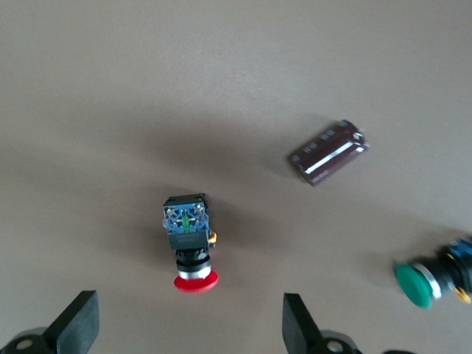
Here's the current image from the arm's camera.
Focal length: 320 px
To aim the arm at the red button seen at (190,241), jog it 0.7 cm left and 0.4 cm up.
For the fingers to line up with the green button seen at (430,278), the hand should shift 19.2 cm right.
Along the gripper's pointing direction, the red button seen at (190,241) lies ahead of the fingertips by 9.2 cm.
